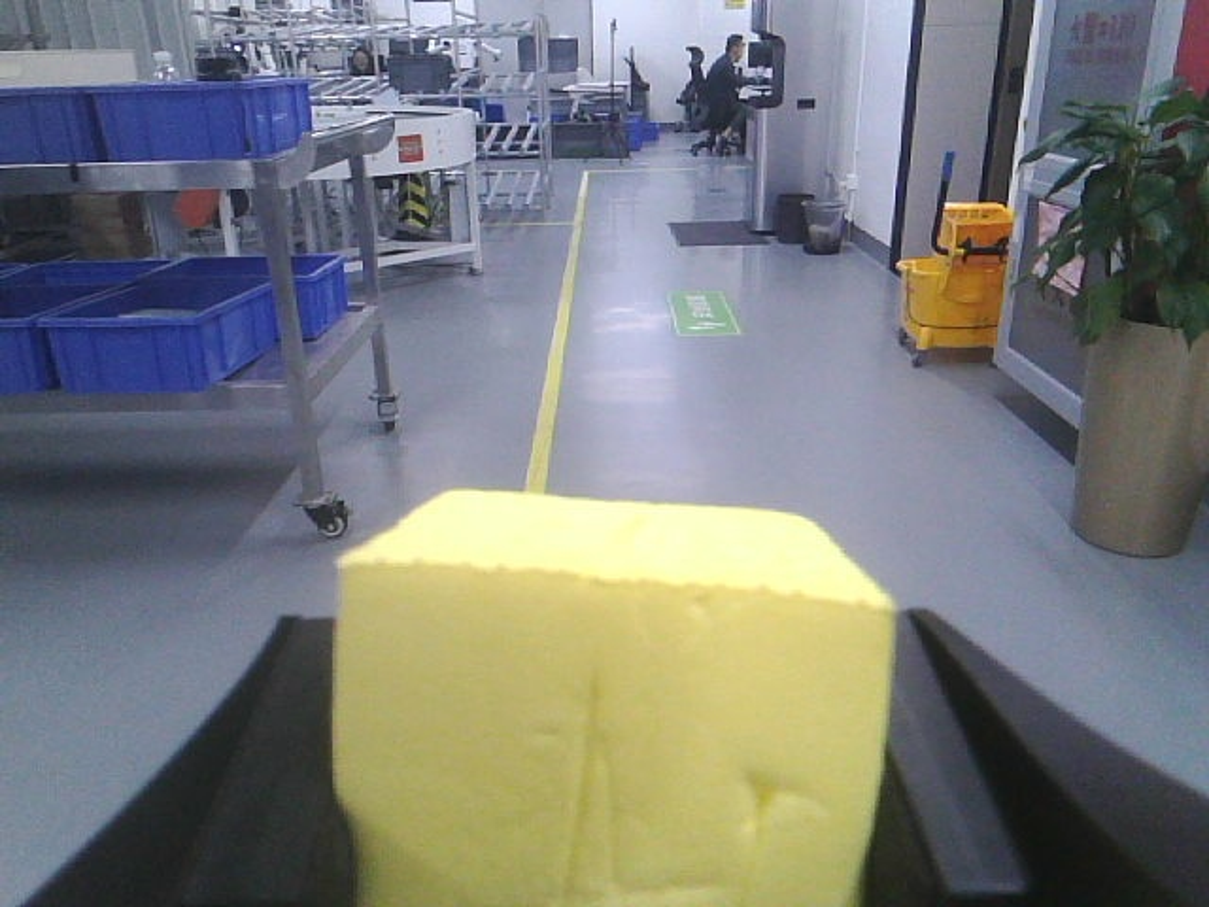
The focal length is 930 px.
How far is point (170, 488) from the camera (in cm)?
247.8
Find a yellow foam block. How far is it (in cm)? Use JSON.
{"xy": [616, 709], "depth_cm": 8.6}
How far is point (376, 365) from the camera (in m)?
2.810
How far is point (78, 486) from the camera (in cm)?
250.4
